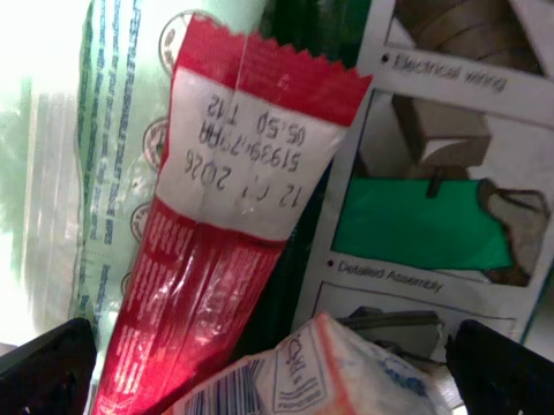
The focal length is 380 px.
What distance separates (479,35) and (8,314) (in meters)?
0.13

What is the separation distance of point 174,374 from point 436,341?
2.64 inches

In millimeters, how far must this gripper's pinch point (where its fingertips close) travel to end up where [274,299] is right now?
11

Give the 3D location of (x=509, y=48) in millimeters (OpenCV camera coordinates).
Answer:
(48, -33, 78)

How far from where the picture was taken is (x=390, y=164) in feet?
0.28

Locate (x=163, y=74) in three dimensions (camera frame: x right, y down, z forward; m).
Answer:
(-0.021, -0.025, 0.069)

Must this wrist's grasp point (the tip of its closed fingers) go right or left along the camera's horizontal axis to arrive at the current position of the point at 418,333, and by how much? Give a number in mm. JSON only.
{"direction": "right", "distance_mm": 40}

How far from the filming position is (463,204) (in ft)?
0.29

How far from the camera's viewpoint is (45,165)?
77 mm

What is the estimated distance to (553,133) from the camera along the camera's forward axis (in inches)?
3.30

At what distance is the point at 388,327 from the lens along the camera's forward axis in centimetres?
9.8

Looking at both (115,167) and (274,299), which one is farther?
(274,299)

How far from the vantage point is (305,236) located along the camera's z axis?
0.09m

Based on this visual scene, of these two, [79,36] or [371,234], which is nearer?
[79,36]

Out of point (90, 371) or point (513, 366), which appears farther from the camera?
point (90, 371)

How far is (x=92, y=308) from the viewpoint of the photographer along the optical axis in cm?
9.2

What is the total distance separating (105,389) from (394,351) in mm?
76

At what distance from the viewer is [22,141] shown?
0.246 ft

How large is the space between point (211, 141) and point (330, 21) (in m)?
0.04

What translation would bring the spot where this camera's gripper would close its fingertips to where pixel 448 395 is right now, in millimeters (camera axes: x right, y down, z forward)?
(48, 16, 4)

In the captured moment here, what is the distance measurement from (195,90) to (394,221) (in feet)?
0.18

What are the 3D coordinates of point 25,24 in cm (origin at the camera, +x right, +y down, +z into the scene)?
(-4.6, -3.3, 6.7)

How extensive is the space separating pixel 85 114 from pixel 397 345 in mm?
93

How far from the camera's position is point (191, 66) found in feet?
0.21
